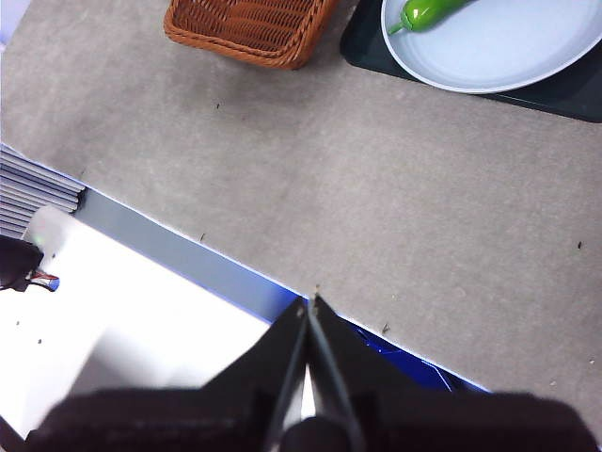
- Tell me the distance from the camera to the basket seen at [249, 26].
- Roughly 503 mm from the viewpoint.
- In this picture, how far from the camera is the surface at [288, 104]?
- The depth is 463 mm.
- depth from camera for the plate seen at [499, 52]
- That's 378 mm.
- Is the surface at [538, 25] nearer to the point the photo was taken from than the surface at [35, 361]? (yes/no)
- Yes.
